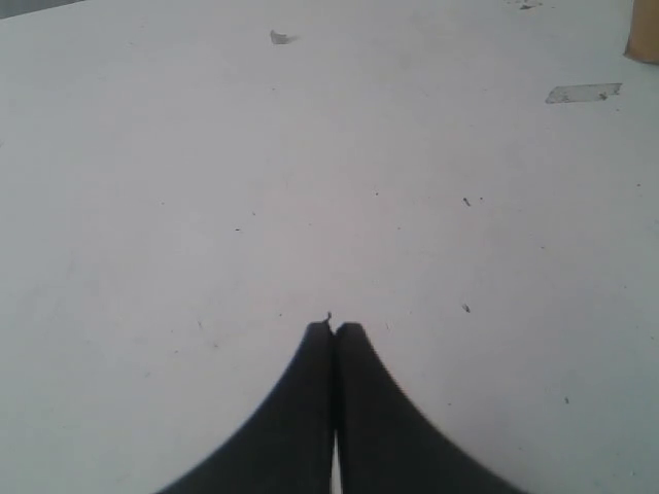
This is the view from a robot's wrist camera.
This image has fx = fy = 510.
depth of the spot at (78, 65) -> 508 mm.
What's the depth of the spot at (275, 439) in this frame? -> 71 mm.
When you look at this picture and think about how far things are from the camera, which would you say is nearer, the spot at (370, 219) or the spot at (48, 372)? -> The spot at (48, 372).
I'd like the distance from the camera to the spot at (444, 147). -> 345 mm.
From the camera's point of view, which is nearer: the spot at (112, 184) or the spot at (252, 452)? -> The spot at (252, 452).
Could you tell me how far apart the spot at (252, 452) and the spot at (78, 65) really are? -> 534 mm.
